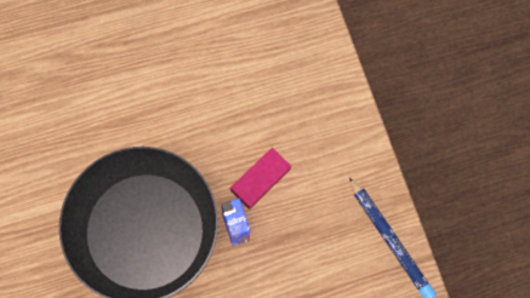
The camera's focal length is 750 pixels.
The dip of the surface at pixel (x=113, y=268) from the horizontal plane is 0 deg.
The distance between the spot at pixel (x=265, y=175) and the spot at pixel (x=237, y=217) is 7.3 cm.
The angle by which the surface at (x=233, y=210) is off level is 0 deg.
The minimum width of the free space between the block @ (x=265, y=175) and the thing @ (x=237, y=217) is 0.7 cm.
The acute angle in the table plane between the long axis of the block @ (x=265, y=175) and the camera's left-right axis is 45 deg.
